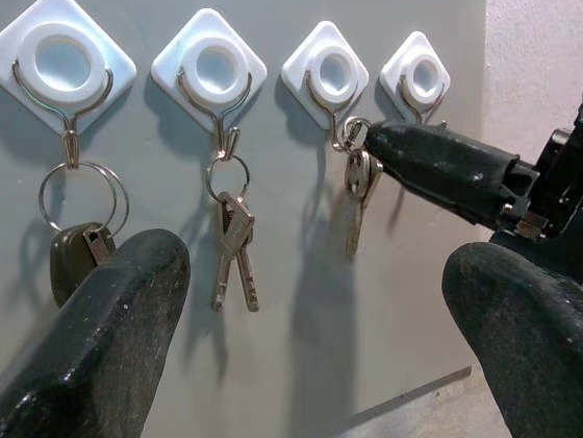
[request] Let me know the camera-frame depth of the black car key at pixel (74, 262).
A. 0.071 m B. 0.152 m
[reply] B. 0.152 m
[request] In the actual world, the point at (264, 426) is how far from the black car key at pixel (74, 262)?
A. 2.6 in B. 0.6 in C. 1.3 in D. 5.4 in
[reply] D. 5.4 in
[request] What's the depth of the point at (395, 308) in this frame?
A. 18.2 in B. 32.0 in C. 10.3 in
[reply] C. 10.3 in
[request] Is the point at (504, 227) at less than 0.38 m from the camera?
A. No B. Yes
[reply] B. Yes
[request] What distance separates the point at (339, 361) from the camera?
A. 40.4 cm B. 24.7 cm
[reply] B. 24.7 cm
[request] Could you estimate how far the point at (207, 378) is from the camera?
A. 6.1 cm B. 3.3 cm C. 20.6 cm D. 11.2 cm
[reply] C. 20.6 cm
